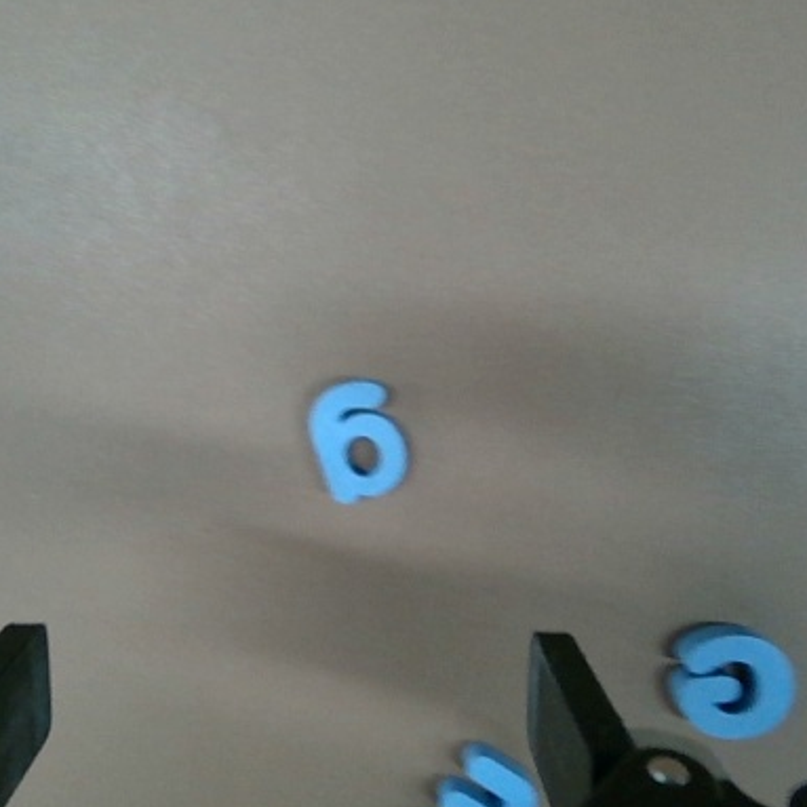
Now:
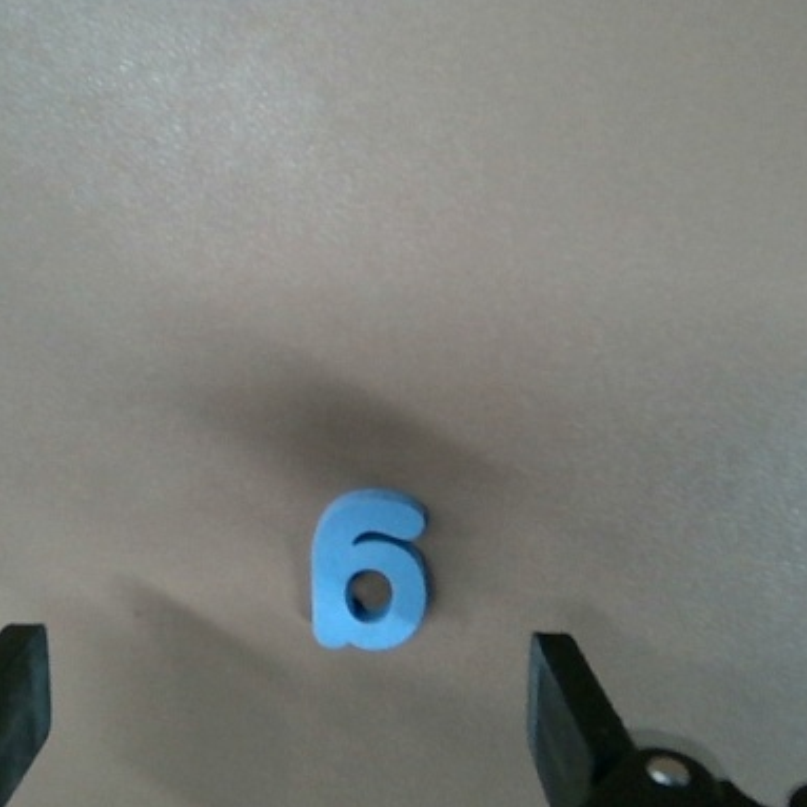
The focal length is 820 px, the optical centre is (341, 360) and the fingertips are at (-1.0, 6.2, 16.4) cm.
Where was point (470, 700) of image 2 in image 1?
[462, 525]
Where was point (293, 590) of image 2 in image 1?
[301, 464]
